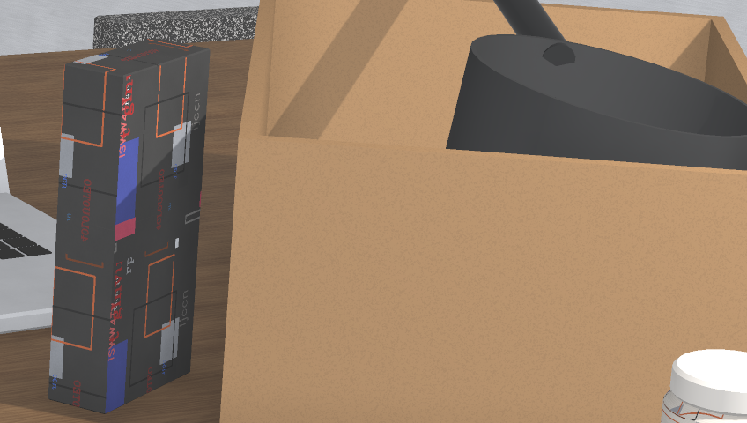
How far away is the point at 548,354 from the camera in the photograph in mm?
1550

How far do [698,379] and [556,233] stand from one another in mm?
134

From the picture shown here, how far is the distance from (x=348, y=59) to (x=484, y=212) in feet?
1.30

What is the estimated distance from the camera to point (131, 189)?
1576mm

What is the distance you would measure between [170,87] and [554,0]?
108.59 inches

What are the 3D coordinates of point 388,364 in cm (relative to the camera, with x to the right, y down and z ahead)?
(0.8, 8.1, 155.2)

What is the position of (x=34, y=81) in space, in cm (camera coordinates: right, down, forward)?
(-26.6, -10.2, 230.6)

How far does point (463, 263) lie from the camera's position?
5.041 ft

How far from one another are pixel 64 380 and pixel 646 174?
339mm

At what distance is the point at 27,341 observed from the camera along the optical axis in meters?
1.71

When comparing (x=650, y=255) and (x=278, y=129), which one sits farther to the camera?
(x=278, y=129)

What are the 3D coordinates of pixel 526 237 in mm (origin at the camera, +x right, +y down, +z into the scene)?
(80, 14, 1533)

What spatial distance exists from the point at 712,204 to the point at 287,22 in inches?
17.85

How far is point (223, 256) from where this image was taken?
1.90m

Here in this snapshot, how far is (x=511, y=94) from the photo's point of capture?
1570 mm

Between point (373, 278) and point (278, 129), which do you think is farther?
point (278, 129)

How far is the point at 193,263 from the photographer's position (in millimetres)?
1652

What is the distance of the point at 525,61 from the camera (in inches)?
66.64

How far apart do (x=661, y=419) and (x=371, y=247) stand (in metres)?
0.18

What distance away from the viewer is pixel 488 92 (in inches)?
62.40

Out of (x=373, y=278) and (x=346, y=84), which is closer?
(x=373, y=278)
